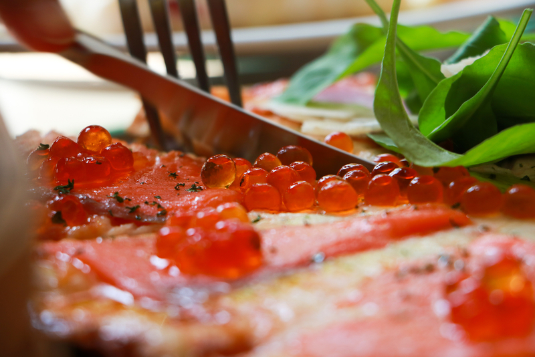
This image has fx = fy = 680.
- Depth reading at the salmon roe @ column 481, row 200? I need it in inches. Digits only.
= 3.8
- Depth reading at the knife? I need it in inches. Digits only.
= 5.1
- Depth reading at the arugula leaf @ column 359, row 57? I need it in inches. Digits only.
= 6.2
